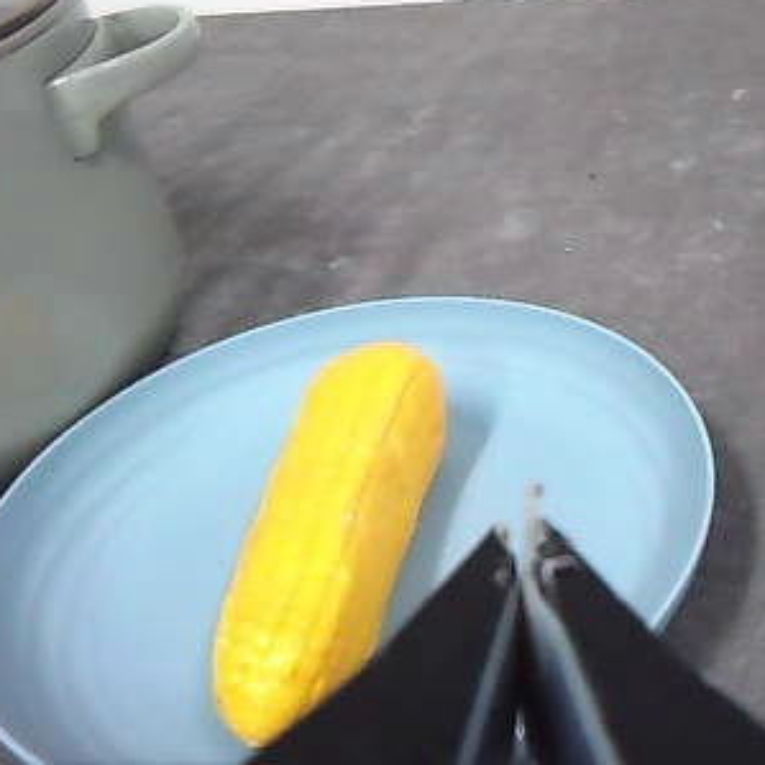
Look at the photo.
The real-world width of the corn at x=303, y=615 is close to 1.5 inches.
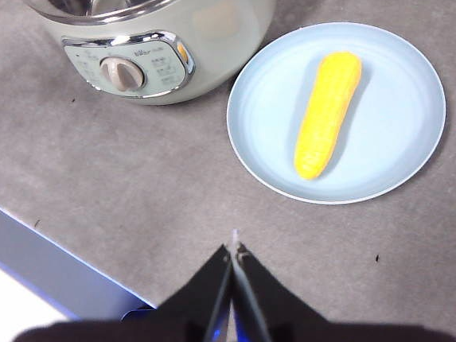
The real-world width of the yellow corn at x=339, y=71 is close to 1.4 inches.
